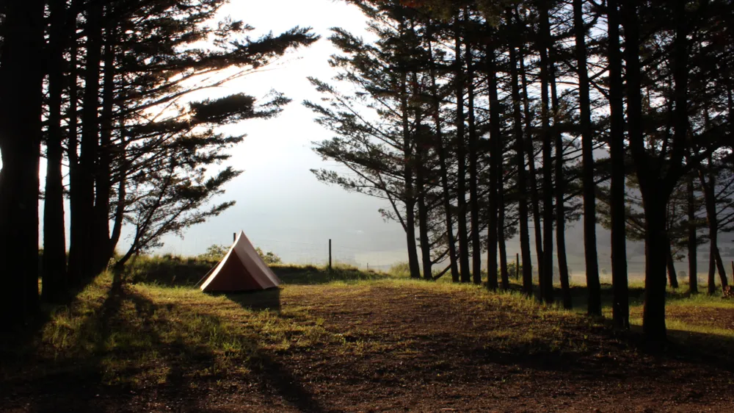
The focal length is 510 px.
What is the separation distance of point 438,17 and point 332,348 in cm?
495

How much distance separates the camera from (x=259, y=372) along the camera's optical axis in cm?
520

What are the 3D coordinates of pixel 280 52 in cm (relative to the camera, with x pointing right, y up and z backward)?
(-141, 250, -834)

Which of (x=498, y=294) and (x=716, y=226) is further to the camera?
(x=716, y=226)

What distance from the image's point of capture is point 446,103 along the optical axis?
13.6 meters

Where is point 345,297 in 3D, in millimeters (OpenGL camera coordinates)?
(-381, -1608, -9031)

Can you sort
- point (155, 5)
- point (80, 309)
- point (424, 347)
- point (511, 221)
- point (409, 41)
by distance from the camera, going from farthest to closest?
point (511, 221) → point (409, 41) → point (155, 5) → point (80, 309) → point (424, 347)

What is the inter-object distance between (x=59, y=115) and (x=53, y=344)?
3417mm

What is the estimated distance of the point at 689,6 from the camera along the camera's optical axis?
758cm

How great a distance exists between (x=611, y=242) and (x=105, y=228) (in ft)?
36.0

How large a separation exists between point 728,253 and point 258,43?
4506 centimetres

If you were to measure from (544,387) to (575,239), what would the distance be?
7168 centimetres

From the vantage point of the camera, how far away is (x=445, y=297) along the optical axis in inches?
357

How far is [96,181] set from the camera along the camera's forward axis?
10.2 metres

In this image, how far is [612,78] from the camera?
737 centimetres

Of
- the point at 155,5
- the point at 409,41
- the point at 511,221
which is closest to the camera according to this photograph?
the point at 155,5

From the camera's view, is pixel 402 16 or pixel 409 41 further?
pixel 402 16

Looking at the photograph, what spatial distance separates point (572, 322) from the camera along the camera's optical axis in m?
7.54

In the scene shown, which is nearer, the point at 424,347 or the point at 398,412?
the point at 398,412

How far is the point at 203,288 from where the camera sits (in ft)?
35.8

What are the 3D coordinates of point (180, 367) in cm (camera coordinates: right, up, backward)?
(-188, -163, -520)

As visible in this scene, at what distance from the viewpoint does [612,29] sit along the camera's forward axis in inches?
290

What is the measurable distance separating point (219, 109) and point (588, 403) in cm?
655
